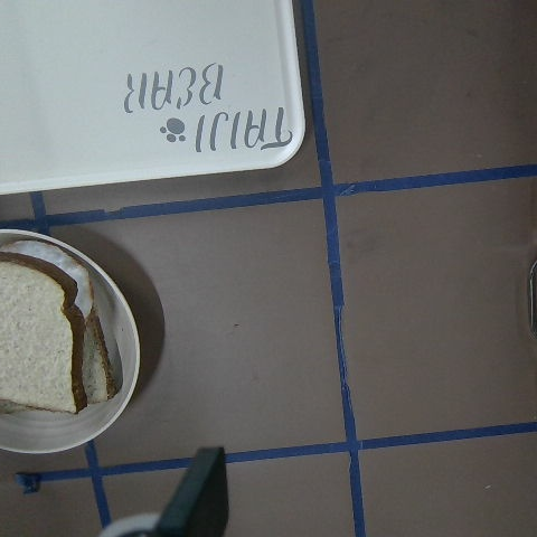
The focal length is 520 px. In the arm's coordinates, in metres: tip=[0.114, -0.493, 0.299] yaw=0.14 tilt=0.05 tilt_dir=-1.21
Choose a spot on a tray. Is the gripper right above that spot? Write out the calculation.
Tray: at (105, 92)
Where the gripper would land: (353, 285)
Error right in the picture ≈ -0.198 m
Error up in the picture ≈ 0.164 m
Picture right, in the arm's axes = (cos(yaw), sin(yaw)) = (cos(0.14), sin(0.14)) = (0.990, 0.140)
Picture up, in the arm's axes = (-sin(yaw), cos(yaw)) = (-0.140, 0.990)
Move = error right × picture right + error up × picture up = -0.198 × (0.990, 0.140) + 0.164 × (-0.140, 0.990) = (-0.219, 0.135) m
Goal = tip + move = (0.114, -0.493) + (-0.219, 0.135) = (-0.105, -0.358) m
Length of the move = √((-0.219)² + 0.135²) = 0.257 m
Lined up (within 0.02 m)? 0.257 ≥ 0.02, so no
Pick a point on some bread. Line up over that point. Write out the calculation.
Bread: at (33, 321)
Where the gripper would land: (353, 285)
Error right in the picture ≈ -0.255 m
Error up in the picture ≈ -0.016 m
Picture right, in the arm's axes = (cos(yaw), sin(yaw)) = (cos(0.14), sin(0.14)) = (0.990, 0.140)
Picture up, in the arm's axes = (-sin(yaw), cos(yaw)) = (-0.140, 0.990)
Move = error right × picture right + error up × picture up = -0.255 × (0.990, 0.140) + (-0.016) × (-0.140, 0.990) = (-0.250, -0.052) m
Goal = tip + move = (0.114, -0.493) + (-0.250, -0.052) = (-0.136, -0.545) m
Length of the move = √((-0.250)² + (-0.052)²) = 0.255 m
Lined up before the move (within 0.02 m)? 0.255 ≥ 0.02, so no
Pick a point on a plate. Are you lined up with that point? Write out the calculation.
Plate: at (33, 431)
Where the gripper would land: (353, 285)
Error right in the picture ≈ -0.290 m
Error up in the picture ≈ -0.127 m
Picture right, in the arm's axes = (cos(yaw), sin(yaw)) = (cos(0.14), sin(0.14)) = (0.990, 0.140)
Picture up, in the arm's axes = (-sin(yaw), cos(yaw)) = (-0.140, 0.990)
Move = error right × picture right + error up × picture up = -0.290 × (0.990, 0.140) + (-0.127) × (-0.140, 0.990) = (-0.269, -0.166) m
Goal = tip + move = (0.114, -0.493) + (-0.269, -0.166) = (-0.155, -0.659) m
Length of the move = √((-0.269)² + (-0.166)²) = 0.316 m
Lined up (within 0.02 m)? 0.316 ≥ 0.02, so no
